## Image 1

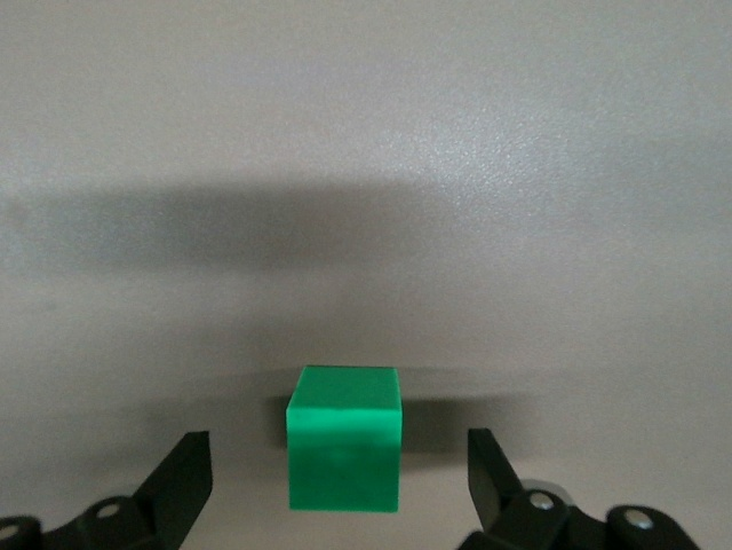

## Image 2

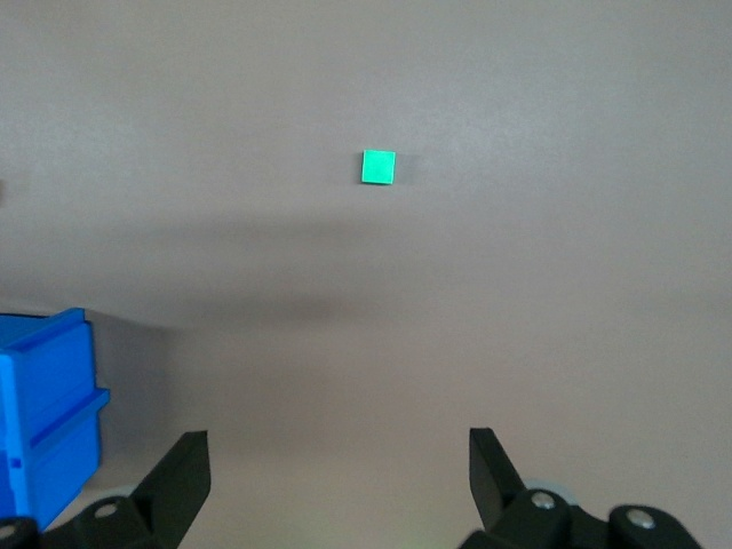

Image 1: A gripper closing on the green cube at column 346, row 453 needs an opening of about 1.4 inches.
